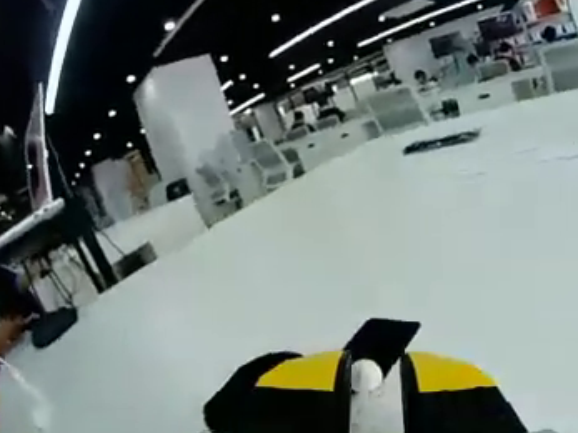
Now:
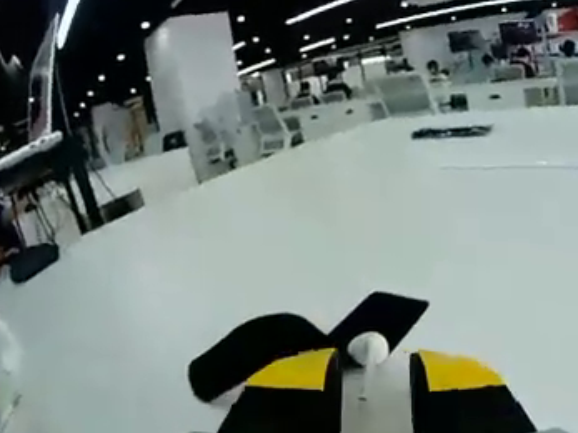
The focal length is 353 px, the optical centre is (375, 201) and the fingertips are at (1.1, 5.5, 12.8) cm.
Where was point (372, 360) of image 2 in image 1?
[365, 387]
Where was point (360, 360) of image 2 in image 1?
[354, 387]
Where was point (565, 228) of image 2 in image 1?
[555, 221]
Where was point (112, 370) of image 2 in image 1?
[138, 417]
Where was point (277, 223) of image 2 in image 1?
[280, 259]
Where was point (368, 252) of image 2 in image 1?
[365, 277]
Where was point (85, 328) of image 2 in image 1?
[110, 382]
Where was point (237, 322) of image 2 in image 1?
[243, 362]
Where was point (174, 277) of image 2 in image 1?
[187, 324]
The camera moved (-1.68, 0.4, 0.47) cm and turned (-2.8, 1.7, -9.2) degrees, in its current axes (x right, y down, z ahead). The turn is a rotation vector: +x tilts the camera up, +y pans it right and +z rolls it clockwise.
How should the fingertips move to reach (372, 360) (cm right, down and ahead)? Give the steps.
Match in image 1: (365, 387)
Lens distortion: large, but it mostly cancels out here
Corrected for the turn = (365, 387) rotated by (2.8, -1.7, 9.2) degrees = (327, 361)
Parallax in x = 327 - 372 = -45 px
Pixels from centre = 327 - 375 = -48 px
Depth = (focal length * move right - pixels from centre * move ahead) / parallax = (353 * (-1.68) - (-48) * 0.47) / (-45) = (-593.04 - (-22.56)) / (-45) = -570.48 / (-45) = 12.7 cm
Right of the camera: about -0.1 cm
Down from the camera: about 6.1 cm
Offset = (right, down, depth) - fingertips = (-0.1, 6.1, 12.7) - (1.1, 5.5, 12.8) = (-1.2, 0.6, -0.1) cm
Would closing now pinch that exact spot? yes
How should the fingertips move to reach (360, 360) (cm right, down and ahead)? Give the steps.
Match in image 1: (354, 387)
Lens distortion: too large to triangulate
Estimated depth: about 13.5 cm
Right of the camera: about -0.6 cm
Down from the camera: about 6.5 cm
Offset = (right, down, depth) - fingertips = (-0.6, 6.5, 13.5) - (1.1, 5.5, 12.8) = (-1.7, 1.0, 0.7) cm
Would closing now pinch that exact spot? maybe
